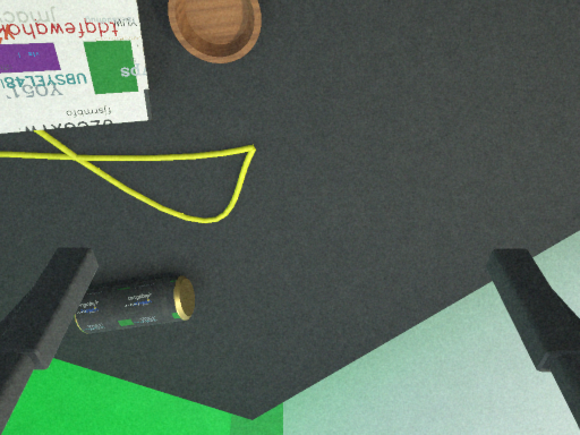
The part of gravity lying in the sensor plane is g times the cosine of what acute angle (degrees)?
48 degrees
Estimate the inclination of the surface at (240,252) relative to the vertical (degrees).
90 degrees
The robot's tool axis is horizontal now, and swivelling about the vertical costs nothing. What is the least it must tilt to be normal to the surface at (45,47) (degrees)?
71 degrees
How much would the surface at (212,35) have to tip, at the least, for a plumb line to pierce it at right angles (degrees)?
1 degree
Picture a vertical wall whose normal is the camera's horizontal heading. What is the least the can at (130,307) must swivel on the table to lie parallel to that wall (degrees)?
13 degrees
